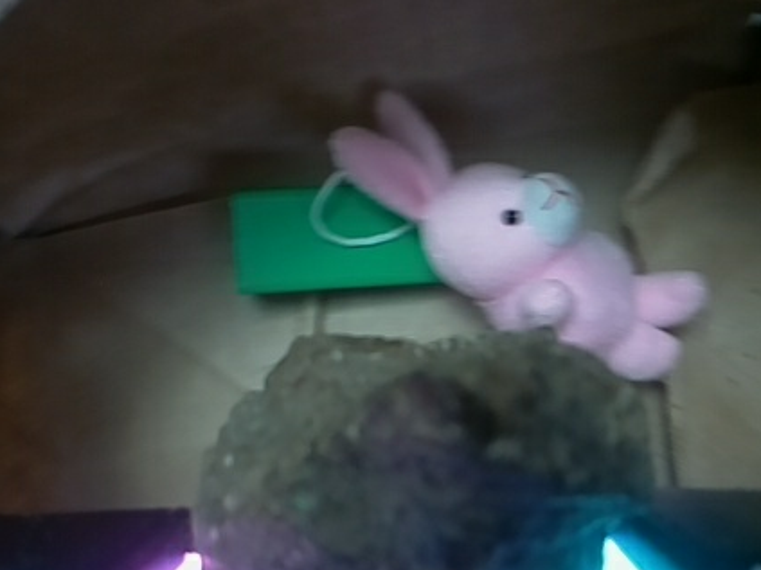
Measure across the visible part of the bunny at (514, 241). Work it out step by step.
Real size ≈ 12.6 cm
Endpoints: (353, 127), (677, 358)
Size in pixels = sqrt((677 - 353)^2 + (358 - 127)^2) = 398 px
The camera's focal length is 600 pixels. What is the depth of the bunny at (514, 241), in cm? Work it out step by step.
Distance from the camera = focal length * real size / size in pixels = 600 * 12.6 / 398 = 19.0 cm
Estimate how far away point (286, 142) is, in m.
0.193
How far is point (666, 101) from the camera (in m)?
0.193
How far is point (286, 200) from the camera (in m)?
0.203
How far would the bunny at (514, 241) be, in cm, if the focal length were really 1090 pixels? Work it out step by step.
Distance from the camera = focal length * real size / size in pixels = 1090 * 12.6 / 398 = 34.5 cm
